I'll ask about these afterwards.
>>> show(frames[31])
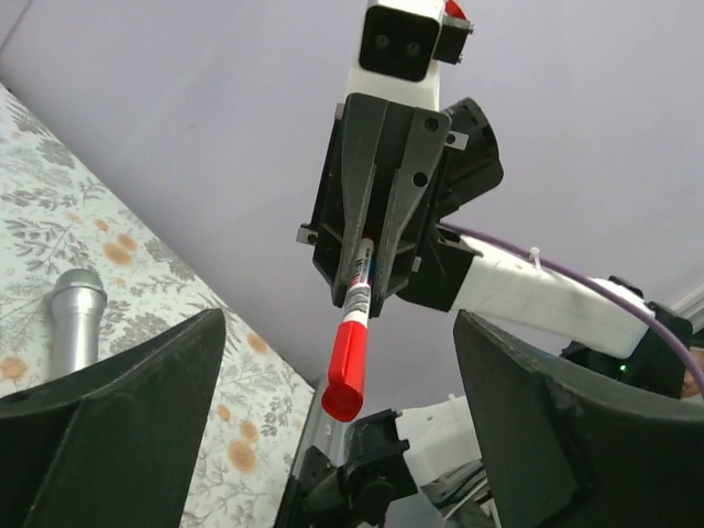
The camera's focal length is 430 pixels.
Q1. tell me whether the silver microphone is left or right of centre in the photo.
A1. left

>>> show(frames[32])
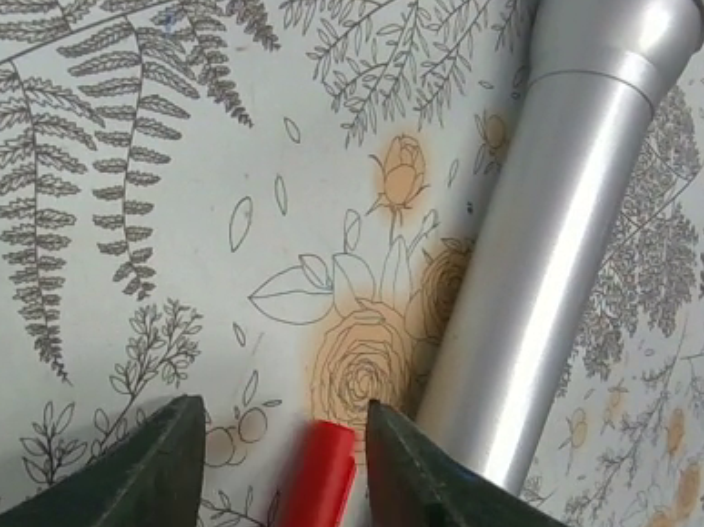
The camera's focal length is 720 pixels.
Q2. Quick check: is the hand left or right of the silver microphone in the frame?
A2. left

